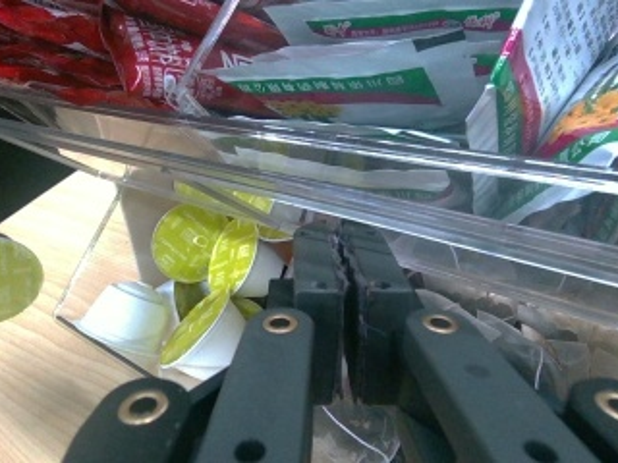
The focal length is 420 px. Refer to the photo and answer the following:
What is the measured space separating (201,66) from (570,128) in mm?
99

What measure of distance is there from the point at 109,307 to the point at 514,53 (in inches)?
8.57

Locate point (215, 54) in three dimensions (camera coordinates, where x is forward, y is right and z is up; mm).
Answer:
(126, -28, 53)

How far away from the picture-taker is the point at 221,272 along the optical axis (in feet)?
0.803

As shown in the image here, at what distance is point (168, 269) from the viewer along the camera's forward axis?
256 mm

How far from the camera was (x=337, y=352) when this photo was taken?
3.18 inches

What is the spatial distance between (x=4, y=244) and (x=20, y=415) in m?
0.139

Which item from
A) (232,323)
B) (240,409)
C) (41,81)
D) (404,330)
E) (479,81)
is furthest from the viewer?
(232,323)

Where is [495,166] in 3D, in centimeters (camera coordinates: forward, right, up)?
(7.5, 3.3, 1.1)

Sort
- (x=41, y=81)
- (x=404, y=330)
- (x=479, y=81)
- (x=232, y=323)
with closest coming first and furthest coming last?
(x=404, y=330) → (x=479, y=81) → (x=41, y=81) → (x=232, y=323)

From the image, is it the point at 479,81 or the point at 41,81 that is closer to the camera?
the point at 479,81

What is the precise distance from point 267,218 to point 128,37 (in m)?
0.091

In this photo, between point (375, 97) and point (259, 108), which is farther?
point (259, 108)

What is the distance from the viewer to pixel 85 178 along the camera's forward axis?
0.505 m

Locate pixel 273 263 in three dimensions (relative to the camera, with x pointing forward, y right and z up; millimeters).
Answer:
(240, -21, -18)

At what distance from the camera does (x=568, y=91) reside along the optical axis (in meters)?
0.116

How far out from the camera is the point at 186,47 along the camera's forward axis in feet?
0.399

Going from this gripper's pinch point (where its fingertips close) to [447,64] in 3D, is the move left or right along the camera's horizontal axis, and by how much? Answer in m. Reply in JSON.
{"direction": "right", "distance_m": 0.027}

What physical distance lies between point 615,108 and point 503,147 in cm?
2.4

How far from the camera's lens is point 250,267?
22.9 centimetres

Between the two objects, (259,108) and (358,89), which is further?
(259,108)

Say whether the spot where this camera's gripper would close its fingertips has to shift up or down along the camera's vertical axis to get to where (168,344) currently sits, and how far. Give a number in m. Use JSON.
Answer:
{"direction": "down", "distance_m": 0.054}

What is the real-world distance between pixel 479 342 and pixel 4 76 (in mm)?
164

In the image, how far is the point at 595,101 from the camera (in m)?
0.100

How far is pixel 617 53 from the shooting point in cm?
11.7

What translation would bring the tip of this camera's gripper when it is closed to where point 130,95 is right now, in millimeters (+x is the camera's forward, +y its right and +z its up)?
(1, -55, 46)

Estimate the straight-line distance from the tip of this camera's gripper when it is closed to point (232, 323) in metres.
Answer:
0.118
